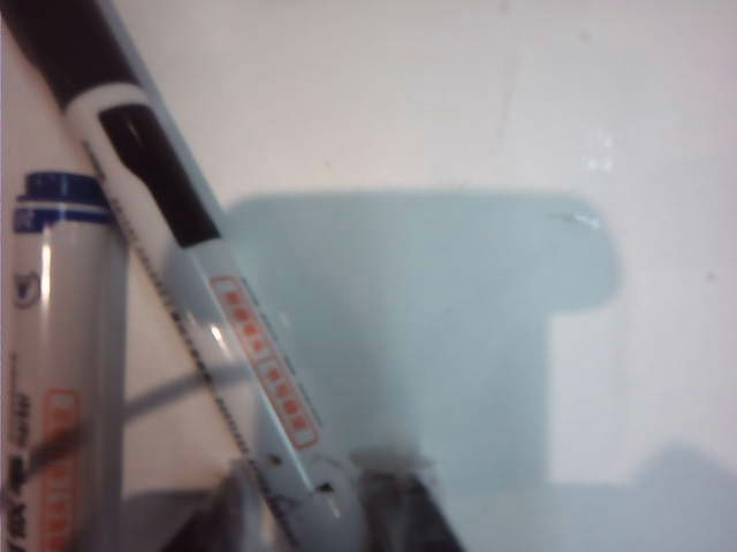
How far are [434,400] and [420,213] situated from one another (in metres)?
0.039

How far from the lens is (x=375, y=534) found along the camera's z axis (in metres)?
0.097

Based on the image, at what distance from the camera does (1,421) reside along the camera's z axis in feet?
0.316

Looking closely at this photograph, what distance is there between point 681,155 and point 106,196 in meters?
0.114

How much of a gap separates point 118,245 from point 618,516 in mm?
114

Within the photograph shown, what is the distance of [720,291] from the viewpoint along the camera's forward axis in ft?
0.362

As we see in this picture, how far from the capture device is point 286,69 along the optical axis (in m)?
0.108

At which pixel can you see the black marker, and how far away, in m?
(183,231), 0.093 m

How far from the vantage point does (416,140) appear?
10.8 cm

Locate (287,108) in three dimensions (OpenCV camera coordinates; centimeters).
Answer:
(-1.8, -3.4, 10.8)

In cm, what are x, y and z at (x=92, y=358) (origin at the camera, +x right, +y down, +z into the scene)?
(-5.0, 1.5, 9.4)

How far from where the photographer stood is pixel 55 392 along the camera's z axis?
9.1 centimetres

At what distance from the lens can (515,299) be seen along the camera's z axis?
0.358ft

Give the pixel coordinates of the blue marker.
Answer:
[59, 344]

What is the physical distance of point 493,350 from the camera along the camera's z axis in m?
0.109

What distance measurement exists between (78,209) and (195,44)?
41 mm
